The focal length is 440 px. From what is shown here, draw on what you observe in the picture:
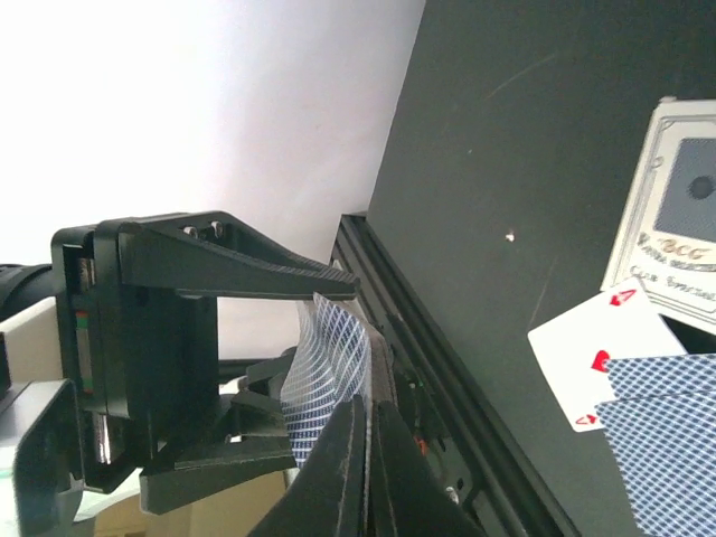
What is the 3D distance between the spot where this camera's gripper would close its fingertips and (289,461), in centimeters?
8.5

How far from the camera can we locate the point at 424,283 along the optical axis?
16.47 inches

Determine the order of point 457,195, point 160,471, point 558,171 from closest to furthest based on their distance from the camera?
point 160,471 < point 558,171 < point 457,195

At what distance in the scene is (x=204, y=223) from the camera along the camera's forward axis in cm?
17.3

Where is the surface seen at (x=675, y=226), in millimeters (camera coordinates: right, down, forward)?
(138, -19, 185)

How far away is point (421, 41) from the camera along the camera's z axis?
1.461 feet

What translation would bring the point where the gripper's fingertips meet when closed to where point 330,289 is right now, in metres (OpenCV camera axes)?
(-0.011, -0.027, 0.059)

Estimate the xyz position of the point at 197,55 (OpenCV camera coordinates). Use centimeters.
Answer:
(-16.9, -23.3, 47.1)

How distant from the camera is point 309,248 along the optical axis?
2.137 ft

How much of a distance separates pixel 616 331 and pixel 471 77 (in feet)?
0.801

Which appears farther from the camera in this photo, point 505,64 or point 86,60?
point 86,60

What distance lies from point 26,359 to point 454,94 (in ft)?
1.196

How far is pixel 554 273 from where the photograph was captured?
10.65 inches

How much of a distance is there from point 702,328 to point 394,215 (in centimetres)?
33.6

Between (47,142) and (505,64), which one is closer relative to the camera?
(505,64)

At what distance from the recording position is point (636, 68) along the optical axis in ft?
0.740

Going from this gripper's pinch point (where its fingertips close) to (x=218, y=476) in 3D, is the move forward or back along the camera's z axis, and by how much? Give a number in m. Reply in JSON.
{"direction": "forward", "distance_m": 0.066}

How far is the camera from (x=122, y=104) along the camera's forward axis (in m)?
0.478

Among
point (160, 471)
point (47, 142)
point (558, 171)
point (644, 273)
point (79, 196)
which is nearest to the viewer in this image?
point (160, 471)

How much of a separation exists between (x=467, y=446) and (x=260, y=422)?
0.196 meters

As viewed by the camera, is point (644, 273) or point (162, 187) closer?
point (644, 273)

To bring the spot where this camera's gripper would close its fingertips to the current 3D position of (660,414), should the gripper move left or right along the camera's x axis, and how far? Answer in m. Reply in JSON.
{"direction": "right", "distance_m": 0.138}

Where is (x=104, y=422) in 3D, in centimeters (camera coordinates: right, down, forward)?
(-9.2, 5.6, 15.9)

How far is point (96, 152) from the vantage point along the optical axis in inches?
19.62

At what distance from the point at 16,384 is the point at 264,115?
1.512ft

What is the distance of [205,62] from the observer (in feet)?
1.562
